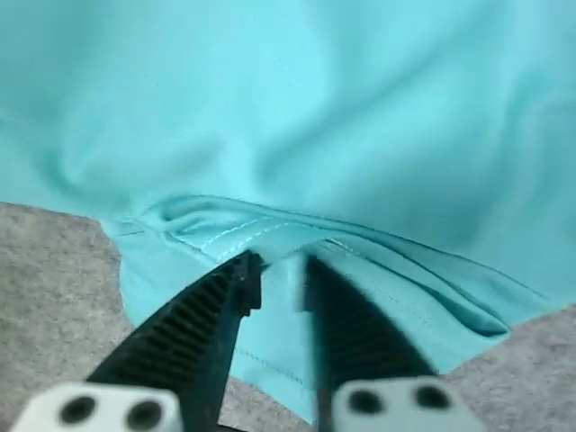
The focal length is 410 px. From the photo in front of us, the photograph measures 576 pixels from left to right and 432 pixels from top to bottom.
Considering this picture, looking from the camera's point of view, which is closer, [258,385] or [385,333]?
[385,333]

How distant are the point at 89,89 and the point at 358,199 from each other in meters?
0.078

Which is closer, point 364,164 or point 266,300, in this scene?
point 364,164

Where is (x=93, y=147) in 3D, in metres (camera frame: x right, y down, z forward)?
(-0.054, -0.018, 0.117)

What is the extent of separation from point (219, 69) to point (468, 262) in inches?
3.47

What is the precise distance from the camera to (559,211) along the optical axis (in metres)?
0.108

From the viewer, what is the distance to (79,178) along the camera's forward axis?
4.85 inches

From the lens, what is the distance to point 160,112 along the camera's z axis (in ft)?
0.359

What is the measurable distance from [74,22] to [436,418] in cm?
11.7

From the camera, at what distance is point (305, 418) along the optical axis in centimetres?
18.1

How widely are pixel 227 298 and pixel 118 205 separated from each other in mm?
49

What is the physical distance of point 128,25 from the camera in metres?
0.101

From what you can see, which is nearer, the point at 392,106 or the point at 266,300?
the point at 392,106

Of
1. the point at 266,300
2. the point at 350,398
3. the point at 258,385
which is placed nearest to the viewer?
the point at 350,398

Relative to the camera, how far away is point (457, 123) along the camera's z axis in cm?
10.2

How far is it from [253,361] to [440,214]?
0.100 meters

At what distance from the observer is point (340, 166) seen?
0.360 feet

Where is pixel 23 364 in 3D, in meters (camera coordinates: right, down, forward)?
(-0.122, 0.072, 0.192)

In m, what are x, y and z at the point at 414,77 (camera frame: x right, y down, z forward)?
(0.031, -0.032, 0.098)

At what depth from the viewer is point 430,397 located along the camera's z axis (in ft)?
0.242

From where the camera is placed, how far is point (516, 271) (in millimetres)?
118

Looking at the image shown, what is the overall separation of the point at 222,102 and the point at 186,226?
43mm

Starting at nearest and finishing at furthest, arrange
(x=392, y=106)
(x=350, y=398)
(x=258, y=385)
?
(x=350, y=398) → (x=392, y=106) → (x=258, y=385)
